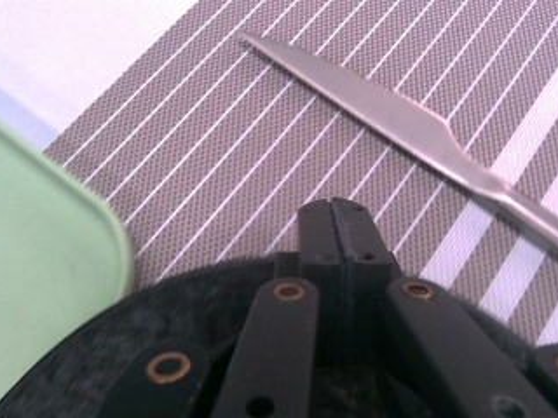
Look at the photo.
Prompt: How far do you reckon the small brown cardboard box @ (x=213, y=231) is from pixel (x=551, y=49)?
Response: This photo doesn't show any small brown cardboard box.

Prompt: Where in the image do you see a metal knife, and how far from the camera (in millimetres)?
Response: (x=412, y=131), 154mm

